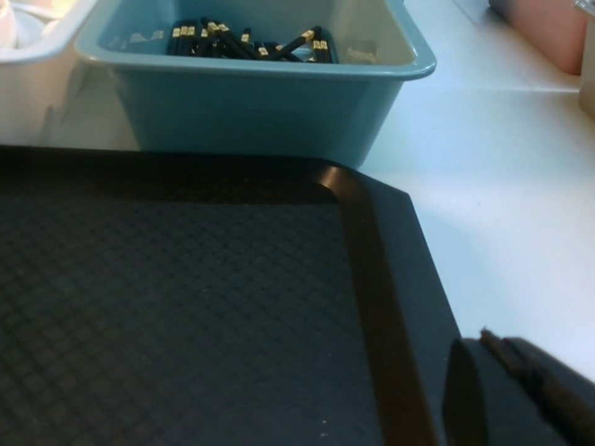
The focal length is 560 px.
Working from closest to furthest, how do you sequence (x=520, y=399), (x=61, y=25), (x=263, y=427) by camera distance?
(x=520, y=399) < (x=263, y=427) < (x=61, y=25)

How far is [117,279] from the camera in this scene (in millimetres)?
313

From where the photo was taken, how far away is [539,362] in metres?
0.097

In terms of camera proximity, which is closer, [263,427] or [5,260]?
[263,427]

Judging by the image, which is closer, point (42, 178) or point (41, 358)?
point (41, 358)

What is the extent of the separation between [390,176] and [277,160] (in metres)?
0.087

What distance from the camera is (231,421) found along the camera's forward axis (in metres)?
0.246

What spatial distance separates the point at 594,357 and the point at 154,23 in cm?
45.4

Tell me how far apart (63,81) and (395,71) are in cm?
23.0

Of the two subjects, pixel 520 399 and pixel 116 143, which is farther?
pixel 116 143

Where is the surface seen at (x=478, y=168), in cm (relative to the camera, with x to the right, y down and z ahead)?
(13.9, -4.2, 43.8)

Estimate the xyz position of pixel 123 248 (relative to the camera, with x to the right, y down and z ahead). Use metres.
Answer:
(-0.104, 0.015, 0.333)

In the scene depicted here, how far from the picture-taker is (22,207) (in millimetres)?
357

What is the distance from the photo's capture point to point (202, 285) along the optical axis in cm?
31.3

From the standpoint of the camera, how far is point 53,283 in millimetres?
307

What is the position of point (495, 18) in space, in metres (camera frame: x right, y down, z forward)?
(0.250, -0.258, 0.724)

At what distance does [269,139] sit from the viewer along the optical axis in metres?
0.396

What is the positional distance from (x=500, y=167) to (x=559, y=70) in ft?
0.755

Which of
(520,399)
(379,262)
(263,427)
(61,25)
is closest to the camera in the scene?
(520,399)

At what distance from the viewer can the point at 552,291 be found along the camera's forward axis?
1.094 feet

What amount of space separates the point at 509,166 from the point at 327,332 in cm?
23.4

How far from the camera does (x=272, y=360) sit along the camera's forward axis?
0.274 metres
